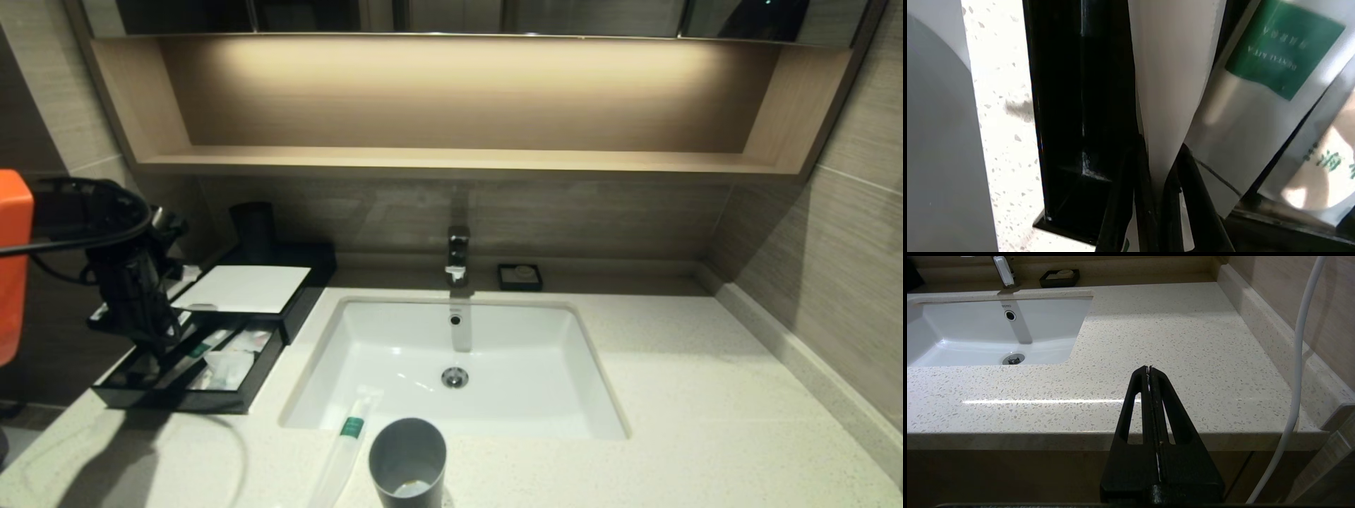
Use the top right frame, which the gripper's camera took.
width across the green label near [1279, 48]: 2.7 centimetres.
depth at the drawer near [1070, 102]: 15.8 centimetres.
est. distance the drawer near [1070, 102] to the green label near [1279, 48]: 8.8 centimetres.
